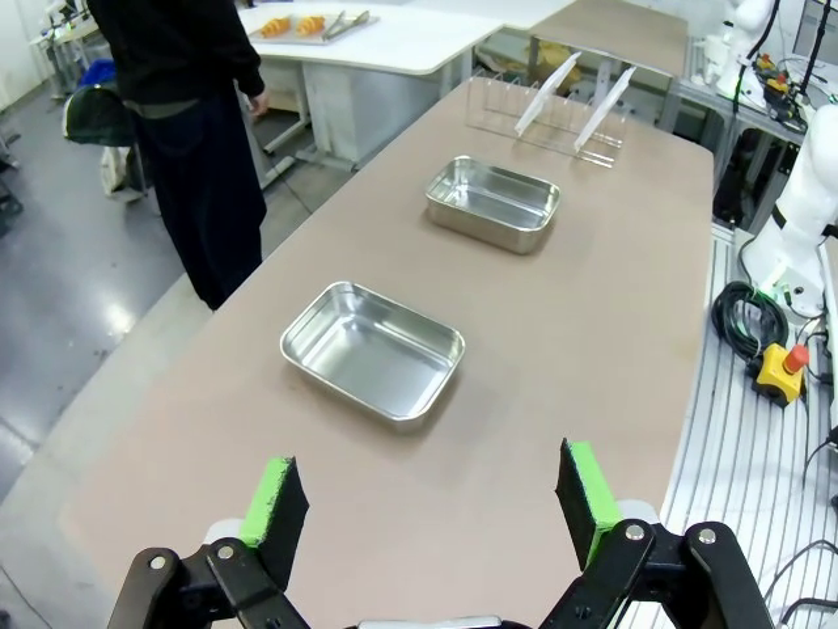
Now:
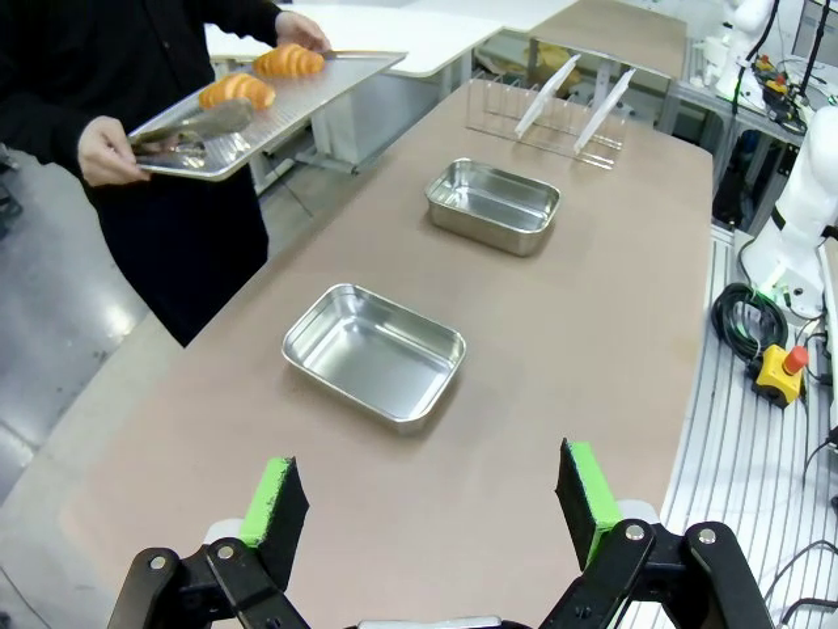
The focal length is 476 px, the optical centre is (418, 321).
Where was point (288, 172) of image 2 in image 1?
[288, 170]
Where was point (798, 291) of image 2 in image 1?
[798, 290]
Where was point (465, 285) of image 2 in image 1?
[465, 283]
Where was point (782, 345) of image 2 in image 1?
[782, 344]
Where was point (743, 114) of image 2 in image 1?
[743, 113]
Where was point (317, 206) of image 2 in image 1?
[316, 203]
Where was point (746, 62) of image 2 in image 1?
[747, 60]
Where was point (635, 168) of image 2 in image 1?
[636, 166]
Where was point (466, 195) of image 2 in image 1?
[466, 193]
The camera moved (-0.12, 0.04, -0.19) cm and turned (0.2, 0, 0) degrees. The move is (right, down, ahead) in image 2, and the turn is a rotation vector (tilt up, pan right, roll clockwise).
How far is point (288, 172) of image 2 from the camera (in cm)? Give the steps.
Match in image 1: (288, 170)
Lens distortion: too large to triangulate
Depth by eye ≈ 239.8 cm
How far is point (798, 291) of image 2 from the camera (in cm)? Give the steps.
Match in image 1: (798, 290)
Lens distortion: too large to triangulate
Depth by eye ≈ 73.0 cm
